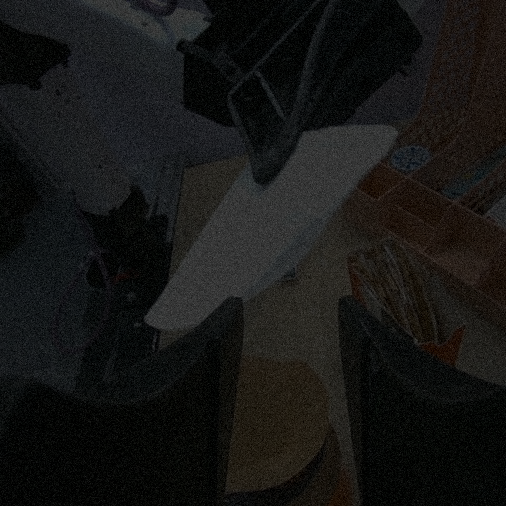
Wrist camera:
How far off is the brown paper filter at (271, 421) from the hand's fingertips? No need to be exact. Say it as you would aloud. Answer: Fifteen centimetres.
